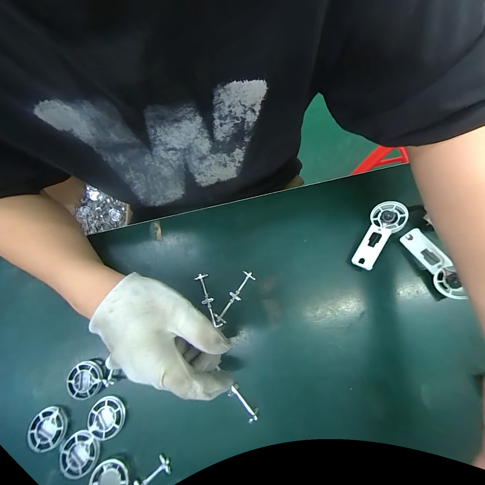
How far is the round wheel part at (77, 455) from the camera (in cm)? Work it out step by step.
Edge pixels: (79, 430), (79, 478)
True span ≈ 5.2 cm
Apparent span = 478 - 430 = 48 px
Focal length ≈ 230 px
Distance = focal length × true span / apparent span = 230 × 5.2 / 48 = 24.9 cm
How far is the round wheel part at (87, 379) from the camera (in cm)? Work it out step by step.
Edge pixels: (84, 360), (84, 400)
True span ≈ 4.6 cm
Apparent span = 400 - 360 = 40 px
Distance = focal length × true span / apparent span = 230 × 4.6 / 40 = 26.4 cm
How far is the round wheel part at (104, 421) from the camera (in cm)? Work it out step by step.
Edge pixels: (107, 395), (107, 440)
True span ≈ 5.0 cm
Apparent span = 440 - 395 = 45 px
Distance = focal length × true span / apparent span = 230 × 5.0 / 45 = 25.6 cm
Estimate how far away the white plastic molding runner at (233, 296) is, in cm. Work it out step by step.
Edge pixels: (194, 279), (255, 279)
True span ≈ 7.9 cm
Apparent span = 255 - 194 = 61 px
Distance = focal length × true span / apparent span = 230 × 7.9 / 61 = 29.8 cm
